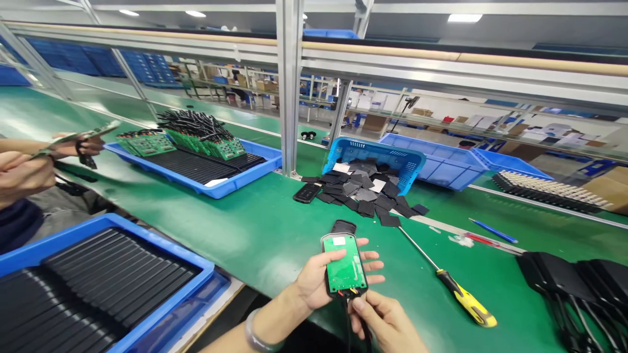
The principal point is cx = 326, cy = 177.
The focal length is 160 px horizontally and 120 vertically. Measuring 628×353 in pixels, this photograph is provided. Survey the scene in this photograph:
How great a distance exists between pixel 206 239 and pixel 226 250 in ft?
0.225

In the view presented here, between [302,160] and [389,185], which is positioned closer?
[389,185]

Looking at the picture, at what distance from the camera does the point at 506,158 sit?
1.322 m

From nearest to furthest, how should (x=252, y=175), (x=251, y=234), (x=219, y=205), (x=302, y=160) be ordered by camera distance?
(x=251, y=234) → (x=219, y=205) → (x=252, y=175) → (x=302, y=160)

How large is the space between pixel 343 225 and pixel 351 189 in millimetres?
185

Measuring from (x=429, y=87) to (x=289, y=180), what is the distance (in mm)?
668

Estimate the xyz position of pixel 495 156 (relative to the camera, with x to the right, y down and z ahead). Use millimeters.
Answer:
(1428, -240, 1321)

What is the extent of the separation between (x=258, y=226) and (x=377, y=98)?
395.6 centimetres

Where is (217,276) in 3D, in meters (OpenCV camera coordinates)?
(-0.272, 0.327, 0.387)

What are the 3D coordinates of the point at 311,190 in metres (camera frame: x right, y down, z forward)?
(-0.055, 0.061, 0.563)

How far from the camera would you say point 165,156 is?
0.637m

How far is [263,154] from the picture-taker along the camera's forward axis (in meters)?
0.743

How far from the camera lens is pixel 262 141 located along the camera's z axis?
3.372 feet

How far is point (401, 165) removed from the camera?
679 mm

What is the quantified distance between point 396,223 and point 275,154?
24.01 inches

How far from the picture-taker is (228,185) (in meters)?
0.488

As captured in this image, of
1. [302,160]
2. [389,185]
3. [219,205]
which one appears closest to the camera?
[219,205]

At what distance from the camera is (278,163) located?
657 mm

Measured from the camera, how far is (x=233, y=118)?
4.832m

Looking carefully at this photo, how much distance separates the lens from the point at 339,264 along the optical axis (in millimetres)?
252

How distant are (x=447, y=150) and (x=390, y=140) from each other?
1.068 feet

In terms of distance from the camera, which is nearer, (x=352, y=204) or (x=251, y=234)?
(x=251, y=234)

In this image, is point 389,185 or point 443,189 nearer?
point 389,185
